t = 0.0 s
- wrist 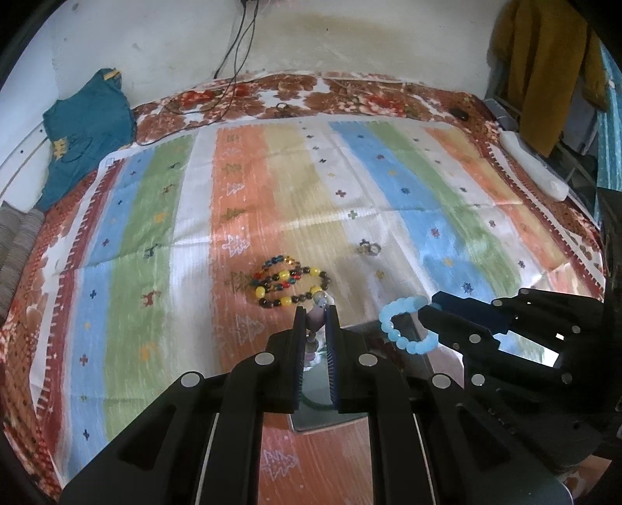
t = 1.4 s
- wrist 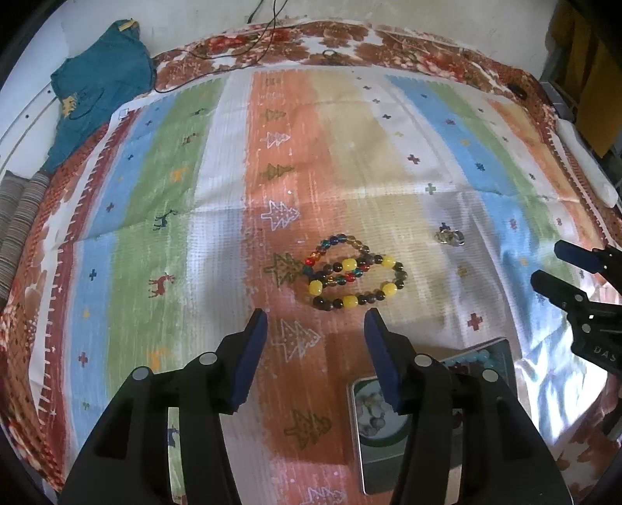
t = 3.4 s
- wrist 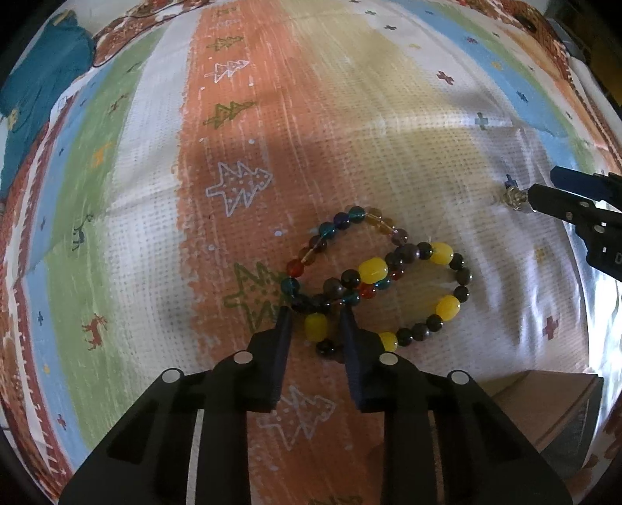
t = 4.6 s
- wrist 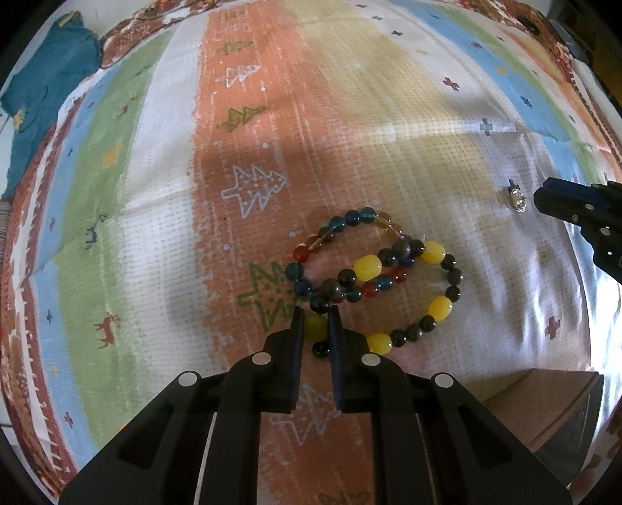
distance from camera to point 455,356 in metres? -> 0.115m.
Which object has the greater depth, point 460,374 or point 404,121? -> Point 404,121.
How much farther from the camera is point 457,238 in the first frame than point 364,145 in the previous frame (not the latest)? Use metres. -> 0.252m.
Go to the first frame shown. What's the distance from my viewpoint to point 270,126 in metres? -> 0.577m.
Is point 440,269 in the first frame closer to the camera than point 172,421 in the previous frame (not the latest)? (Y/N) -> N.
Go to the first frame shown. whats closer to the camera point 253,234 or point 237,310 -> Point 237,310.
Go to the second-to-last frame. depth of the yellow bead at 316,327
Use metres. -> 0.110m.
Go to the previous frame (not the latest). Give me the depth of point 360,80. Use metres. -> 0.149m.
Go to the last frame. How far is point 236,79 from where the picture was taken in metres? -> 0.165m.
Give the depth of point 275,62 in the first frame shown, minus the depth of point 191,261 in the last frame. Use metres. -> 0.565m.
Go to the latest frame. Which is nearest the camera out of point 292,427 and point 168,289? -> Point 292,427.
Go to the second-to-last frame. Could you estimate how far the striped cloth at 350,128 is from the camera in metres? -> 0.139m.
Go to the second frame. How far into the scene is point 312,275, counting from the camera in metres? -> 0.231m.
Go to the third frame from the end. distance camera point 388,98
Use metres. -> 0.382m.
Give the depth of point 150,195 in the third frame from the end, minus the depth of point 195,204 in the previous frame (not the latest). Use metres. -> 0.138m.
